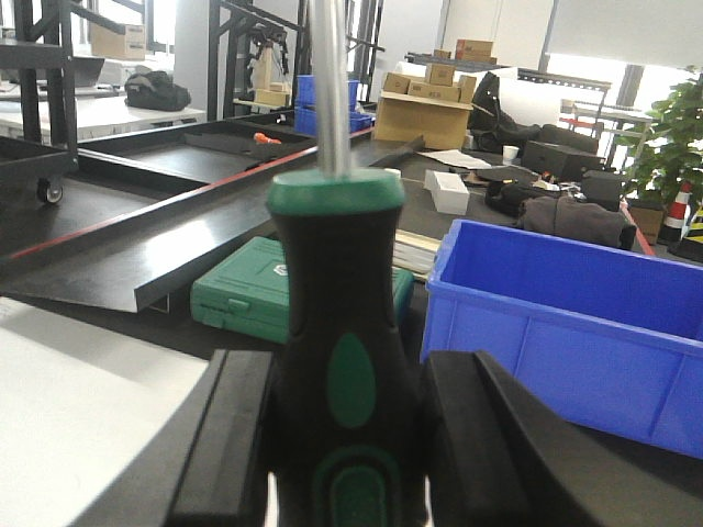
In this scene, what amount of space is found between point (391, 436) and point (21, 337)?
0.957m

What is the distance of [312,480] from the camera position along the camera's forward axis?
9.7cm

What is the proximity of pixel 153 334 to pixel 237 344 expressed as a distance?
0.487 feet

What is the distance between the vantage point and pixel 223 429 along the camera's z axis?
8.6 cm

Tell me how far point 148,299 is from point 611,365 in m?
0.666

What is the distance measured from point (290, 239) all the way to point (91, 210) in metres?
1.721

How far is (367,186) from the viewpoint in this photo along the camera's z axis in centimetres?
9.0

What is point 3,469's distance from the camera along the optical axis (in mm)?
632

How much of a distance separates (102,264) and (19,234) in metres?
0.536

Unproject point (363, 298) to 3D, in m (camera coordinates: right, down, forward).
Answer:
(0.002, 0.009, 0.096)

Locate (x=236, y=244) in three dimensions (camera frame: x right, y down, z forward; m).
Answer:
(-0.224, -0.006, 1.065)

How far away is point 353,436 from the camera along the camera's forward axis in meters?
0.096

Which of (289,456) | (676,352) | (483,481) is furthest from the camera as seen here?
(676,352)

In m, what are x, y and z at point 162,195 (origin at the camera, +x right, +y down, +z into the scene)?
(-0.639, -0.173, 1.843)

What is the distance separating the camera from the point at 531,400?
9.2cm

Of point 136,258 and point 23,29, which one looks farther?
point 23,29

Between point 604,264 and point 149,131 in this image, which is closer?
point 604,264

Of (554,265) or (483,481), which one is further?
(554,265)

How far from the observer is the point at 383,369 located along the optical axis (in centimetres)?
9.7

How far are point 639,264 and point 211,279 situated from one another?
2.449ft

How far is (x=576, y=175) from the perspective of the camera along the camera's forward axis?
2.303 meters

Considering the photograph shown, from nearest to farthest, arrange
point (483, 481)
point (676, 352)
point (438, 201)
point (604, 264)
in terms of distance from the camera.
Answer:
point (483, 481) < point (676, 352) < point (604, 264) < point (438, 201)

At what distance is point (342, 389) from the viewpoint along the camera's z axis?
0.095 meters
